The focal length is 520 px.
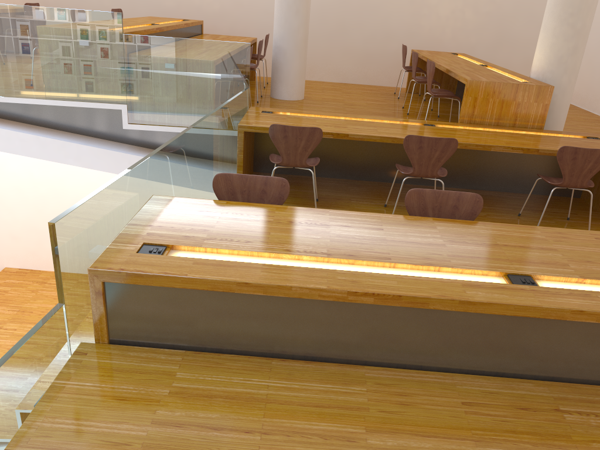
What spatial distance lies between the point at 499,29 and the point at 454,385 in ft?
23.9

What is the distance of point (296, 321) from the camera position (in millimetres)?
1882

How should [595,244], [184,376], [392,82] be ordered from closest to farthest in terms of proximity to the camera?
[184,376] → [595,244] → [392,82]

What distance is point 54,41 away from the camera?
175 inches

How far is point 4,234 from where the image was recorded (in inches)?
373

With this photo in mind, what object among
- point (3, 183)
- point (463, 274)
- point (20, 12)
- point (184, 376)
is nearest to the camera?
point (184, 376)

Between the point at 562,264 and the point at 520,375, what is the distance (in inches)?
20.0

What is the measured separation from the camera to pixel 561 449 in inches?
63.7

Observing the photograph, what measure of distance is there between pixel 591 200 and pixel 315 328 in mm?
2976

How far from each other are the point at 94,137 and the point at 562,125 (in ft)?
15.0

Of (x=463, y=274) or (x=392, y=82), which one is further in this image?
(x=392, y=82)

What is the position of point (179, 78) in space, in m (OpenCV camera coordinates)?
(-1.06, -1.30, 4.59)

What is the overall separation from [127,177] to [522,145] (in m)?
3.08

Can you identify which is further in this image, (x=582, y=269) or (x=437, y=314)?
(x=582, y=269)

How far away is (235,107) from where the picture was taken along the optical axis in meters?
4.20

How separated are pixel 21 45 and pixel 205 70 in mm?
1563

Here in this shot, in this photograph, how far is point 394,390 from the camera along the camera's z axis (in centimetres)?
181

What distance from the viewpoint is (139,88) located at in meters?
4.62

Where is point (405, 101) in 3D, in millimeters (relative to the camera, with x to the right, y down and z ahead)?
(1298, -1529, 6413)

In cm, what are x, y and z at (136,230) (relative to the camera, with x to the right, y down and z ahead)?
(-67, 2, 213)

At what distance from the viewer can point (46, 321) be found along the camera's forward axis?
1.77 metres

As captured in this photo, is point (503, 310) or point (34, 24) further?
point (34, 24)

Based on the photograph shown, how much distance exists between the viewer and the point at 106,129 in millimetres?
4986
